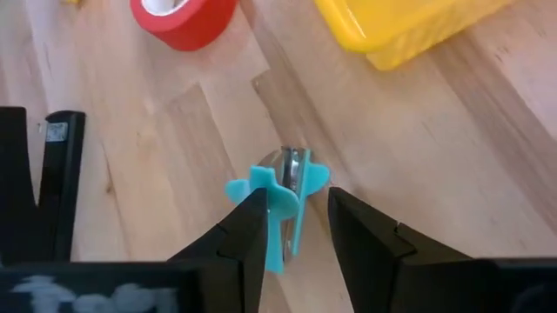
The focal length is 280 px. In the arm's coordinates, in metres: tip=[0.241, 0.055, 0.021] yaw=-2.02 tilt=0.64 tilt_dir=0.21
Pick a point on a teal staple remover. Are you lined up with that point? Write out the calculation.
Teal staple remover: at (292, 177)
Where the gripper would land if lowered straight down: (304, 204)
Error right in the image: about -0.007 m
Error up in the image: about 0.011 m
Image right, in the arm's axes = (cos(yaw), sin(yaw)) = (cos(-2.02), sin(-2.02)) = (-0.434, -0.901)
Image up, in the arm's axes = (-sin(yaw), cos(yaw)) = (0.901, -0.434)
Move = error right * image right + error up * image up = -0.007 * (-0.434, -0.901) + 0.011 * (0.901, -0.434) = (0.013, 0.002) m
Goal = tip + move = (0.241, 0.055) + (0.013, 0.002) = (0.254, 0.057) m
Distance to move = sqrt(0.013^2 + 0.002^2) = 0.013 m
Lined up (within 0.02 m)? 0.013 < 0.02, so yes
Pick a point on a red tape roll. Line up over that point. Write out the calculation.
Red tape roll: at (192, 24)
Where the gripper would land if lowered straight down: (304, 204)
Error right in the image: about -0.066 m
Error up in the image: about 0.097 m
Image right, in the arm's axes = (cos(yaw), sin(yaw)) = (cos(-2.02), sin(-2.02)) = (-0.434, -0.901)
Image up, in the arm's axes = (-sin(yaw), cos(yaw)) = (0.901, -0.434)
Move = error right * image right + error up * image up = -0.066 * (-0.434, -0.901) + 0.097 * (0.901, -0.434) = (0.116, 0.017) m
Goal = tip + move = (0.241, 0.055) + (0.116, 0.017) = (0.357, 0.072) m
Distance to move = sqrt(0.116^2 + 0.017^2) = 0.117 m
Lined up already (within 0.02 m)? 0.117 >= 0.02, so no
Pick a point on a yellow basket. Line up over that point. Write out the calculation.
Yellow basket: at (426, 25)
Where the gripper would land if lowered straight down: (304, 204)
Error right in the image: about 0.048 m
Error up in the image: about 0.078 m
Image right, in the arm's axes = (cos(yaw), sin(yaw)) = (cos(-2.02), sin(-2.02)) = (-0.434, -0.901)
Image up, in the arm's axes = (-sin(yaw), cos(yaw)) = (0.901, -0.434)
Move = error right * image right + error up * image up = 0.048 * (-0.434, -0.901) + 0.078 * (0.901, -0.434) = (0.049, -0.077) m
Goal = tip + move = (0.241, 0.055) + (0.049, -0.077) = (0.290, -0.022) m
Distance to move = sqrt(0.049^2 + (-0.077)^2) = 0.091 m
Lined up already (within 0.02 m)? 0.091 >= 0.02, so no
